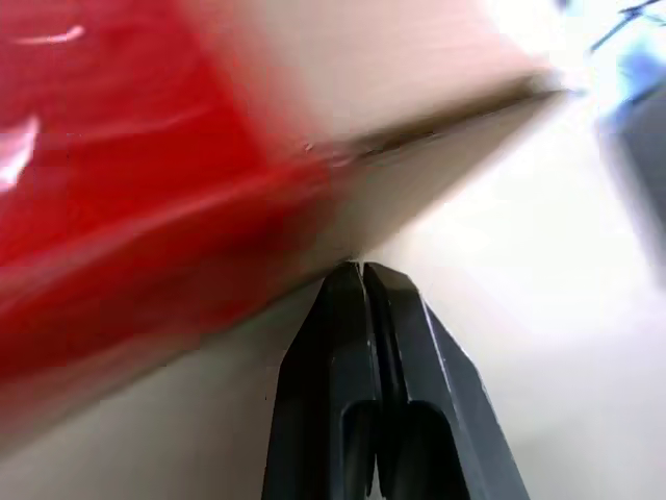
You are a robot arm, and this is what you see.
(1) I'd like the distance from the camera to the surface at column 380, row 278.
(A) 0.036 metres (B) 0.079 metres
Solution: B
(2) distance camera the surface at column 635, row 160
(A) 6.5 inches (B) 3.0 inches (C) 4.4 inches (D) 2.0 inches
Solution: A
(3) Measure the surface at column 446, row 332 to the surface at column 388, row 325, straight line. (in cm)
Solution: 1.0 centimetres
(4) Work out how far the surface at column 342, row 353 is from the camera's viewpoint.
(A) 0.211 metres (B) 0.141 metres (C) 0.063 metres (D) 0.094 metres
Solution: C
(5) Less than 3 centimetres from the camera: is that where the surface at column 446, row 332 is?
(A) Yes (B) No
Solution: B
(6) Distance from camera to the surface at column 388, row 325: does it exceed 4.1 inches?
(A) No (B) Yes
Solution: A
